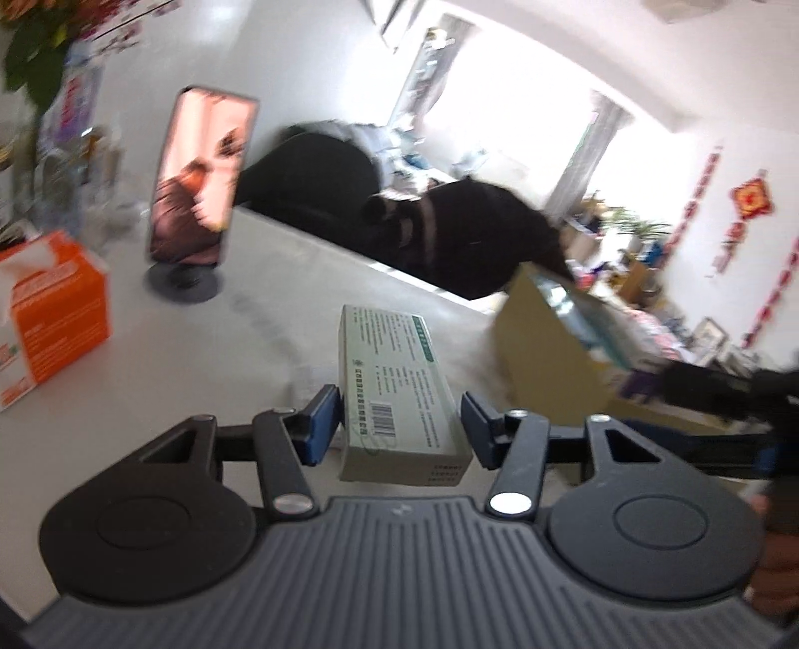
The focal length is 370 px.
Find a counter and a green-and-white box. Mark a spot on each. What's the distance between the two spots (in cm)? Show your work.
Counter: pixel (150, 400), depth ≈ 22.1 cm
Green-and-white box: pixel (395, 385), depth ≈ 14.6 cm
Gap across the image ≈ 18.5 cm
Depth gap = 22.1 - 14.6 = 7.5 cm
Distance = √(gap across the image² + depth gap²) = √(18.5² + 7.5²) = 20.0 cm
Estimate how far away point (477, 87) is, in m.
4.07
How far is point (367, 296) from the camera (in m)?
0.49
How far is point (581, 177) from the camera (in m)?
4.36
